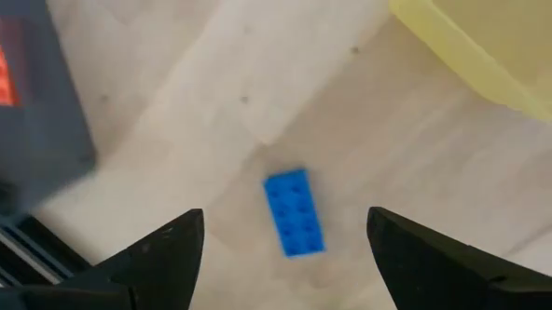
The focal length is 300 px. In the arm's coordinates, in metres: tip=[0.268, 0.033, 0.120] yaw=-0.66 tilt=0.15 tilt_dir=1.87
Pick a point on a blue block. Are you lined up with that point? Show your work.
Blue block: at (295, 213)
Going straight down, the gripper lands at: (290, 151)
Error right in the picture ≈ 0.004 m
Error up in the picture ≈ -0.043 m
Picture right, in the arm's axes = (cos(yaw), sin(yaw)) = (cos(-0.66), sin(-0.66)) = (0.790, -0.613)
Picture up, in the arm's axes = (-sin(yaw), cos(yaw)) = (0.613, 0.790)
Move = error right × picture right + error up × picture up = 0.004 × (0.790, -0.613) + (-0.043) × (0.613, 0.790) = (-0.023, -0.036) m
Target = tip + move = (0.268, 0.033) + (-0.023, -0.036) = (0.245, -0.003) m
Distance to move = √((-0.023)² + (-0.036)²) = 0.043 m
Lined up (within 0.02 m)? 0.043 ≥ 0.02, so no
